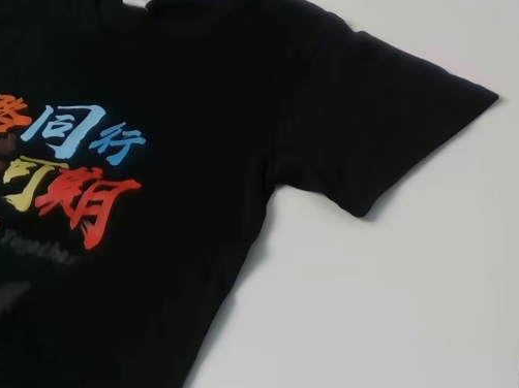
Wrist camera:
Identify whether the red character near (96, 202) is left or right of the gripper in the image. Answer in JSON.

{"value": "left"}

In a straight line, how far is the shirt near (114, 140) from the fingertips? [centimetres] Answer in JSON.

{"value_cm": 40.4}

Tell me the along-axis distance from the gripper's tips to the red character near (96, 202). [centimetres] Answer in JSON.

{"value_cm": 31.7}

